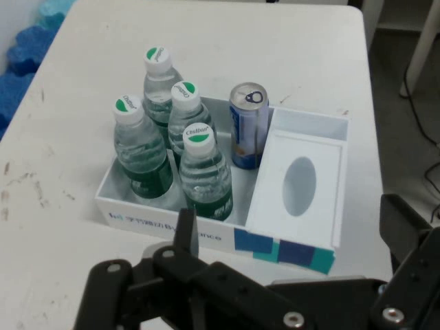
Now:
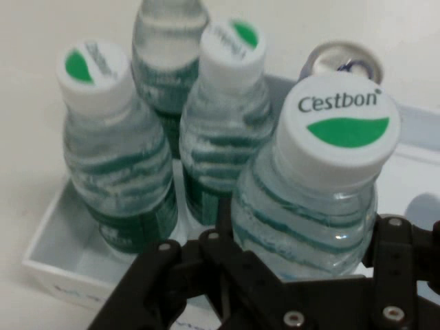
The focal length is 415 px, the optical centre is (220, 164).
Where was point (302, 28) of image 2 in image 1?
[254, 66]
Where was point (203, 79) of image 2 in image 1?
[174, 106]
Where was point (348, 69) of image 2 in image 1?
[252, 96]
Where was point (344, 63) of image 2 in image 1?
[249, 93]
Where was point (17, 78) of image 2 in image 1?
[78, 109]
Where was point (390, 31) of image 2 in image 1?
[312, 64]
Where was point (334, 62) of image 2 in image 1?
[245, 93]
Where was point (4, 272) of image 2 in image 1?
[80, 215]
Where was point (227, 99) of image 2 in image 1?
[185, 114]
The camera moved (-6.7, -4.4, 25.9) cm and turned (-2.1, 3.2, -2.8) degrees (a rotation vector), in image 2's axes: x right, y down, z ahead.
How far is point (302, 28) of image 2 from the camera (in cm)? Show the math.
In image 1: (254, 66)
Lens distortion: small
Corrected for the turn = (254, 66) rotated by (2.1, -3.2, 2.8) degrees = (236, 51)
Shift in x = 236 - 302 = -66 px
Pixels from centre = 236 - 220 = 16 px
Depth = (focal length * move right - pixels from centre * move ahead) / shift = (415 * (-6.7) - 16 * 25.9) / (-66) = (-2780.5 - 414.4) / (-66) = -3194.9 / (-66) = 48.4 cm
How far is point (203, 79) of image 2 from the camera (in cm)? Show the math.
In image 1: (174, 106)
Lens distortion: small
Corrected for the turn = (174, 106) rotated by (2.1, -3.2, 2.8) degrees = (153, 87)
Shift in x = 153 - 203 = -50 px
Pixels from centre = 153 - 220 = -67 px
Depth = (focal length * move right - pixels from centre * move ahead) / shift = (415 * (-6.7) - (-67) * 25.9) / (-50) = (-2780.5 - (-1735.3)) / (-50) = -1045.2 / (-50) = 20.9 cm
